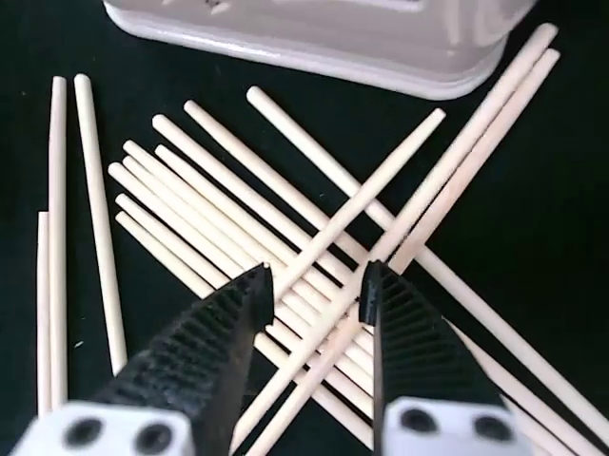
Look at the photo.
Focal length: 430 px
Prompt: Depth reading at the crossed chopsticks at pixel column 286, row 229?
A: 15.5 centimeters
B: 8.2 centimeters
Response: A

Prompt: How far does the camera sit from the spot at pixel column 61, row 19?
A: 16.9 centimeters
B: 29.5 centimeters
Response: A

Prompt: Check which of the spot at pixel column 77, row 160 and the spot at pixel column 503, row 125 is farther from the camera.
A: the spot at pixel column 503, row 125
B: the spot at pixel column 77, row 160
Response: B

